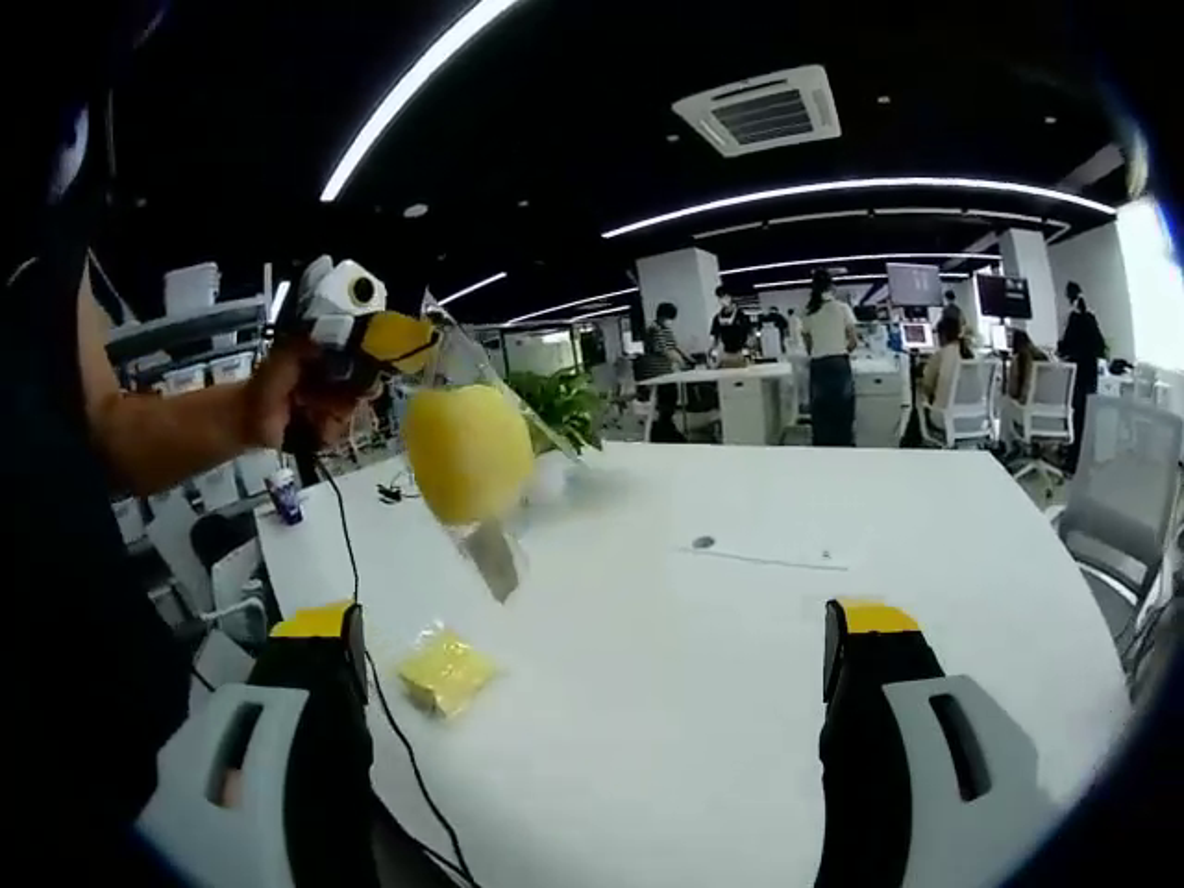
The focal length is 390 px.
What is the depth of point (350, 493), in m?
1.257
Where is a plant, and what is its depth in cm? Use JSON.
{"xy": [565, 398], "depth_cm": 87.5}
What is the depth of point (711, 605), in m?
0.462
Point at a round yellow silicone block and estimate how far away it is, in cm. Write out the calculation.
Position in the image: (470, 452)
Opposite edges: (457, 389), (483, 520)
Size in pixels = √((483 - 457)² + (520 - 389)²) = 134 px
True size ≈ 6.4 cm
Distance from the camera = focal length × true size / size in pixels = 390 × 6.4 / 134 = 18.6 cm
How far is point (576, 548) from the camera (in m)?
0.685
